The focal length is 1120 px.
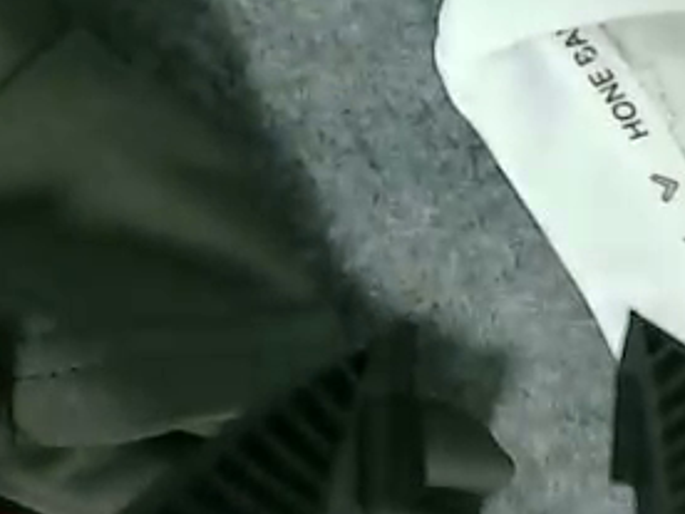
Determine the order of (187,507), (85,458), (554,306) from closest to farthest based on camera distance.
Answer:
1. (187,507)
2. (85,458)
3. (554,306)

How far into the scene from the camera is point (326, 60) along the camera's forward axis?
0.20m

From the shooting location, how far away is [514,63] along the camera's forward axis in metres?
0.19

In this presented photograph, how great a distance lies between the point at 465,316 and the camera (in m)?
0.21

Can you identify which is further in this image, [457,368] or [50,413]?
[457,368]

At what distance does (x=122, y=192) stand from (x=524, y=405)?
88mm

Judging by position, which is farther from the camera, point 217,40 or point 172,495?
point 217,40

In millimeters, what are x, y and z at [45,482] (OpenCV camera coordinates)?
(-45, 35, 186)

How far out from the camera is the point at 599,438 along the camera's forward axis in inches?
8.45

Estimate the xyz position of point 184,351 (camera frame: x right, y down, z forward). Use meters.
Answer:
(-0.023, 0.014, 0.174)

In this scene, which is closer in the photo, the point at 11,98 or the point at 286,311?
the point at 11,98

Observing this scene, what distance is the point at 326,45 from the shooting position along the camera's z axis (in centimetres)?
19.9

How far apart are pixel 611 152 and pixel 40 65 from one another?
0.10 meters

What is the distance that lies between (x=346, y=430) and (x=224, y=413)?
5.9 cm

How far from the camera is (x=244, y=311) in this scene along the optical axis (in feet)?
0.61

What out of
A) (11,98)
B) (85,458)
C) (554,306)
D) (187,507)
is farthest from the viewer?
(554,306)

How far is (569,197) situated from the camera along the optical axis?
19.8 centimetres

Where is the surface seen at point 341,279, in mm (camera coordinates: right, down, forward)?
(0, 4, 212)

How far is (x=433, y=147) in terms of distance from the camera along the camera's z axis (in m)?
0.20

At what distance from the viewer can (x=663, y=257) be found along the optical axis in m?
0.20

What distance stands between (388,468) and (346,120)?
0.10 metres

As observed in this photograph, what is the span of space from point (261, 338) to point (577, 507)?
7.8 cm
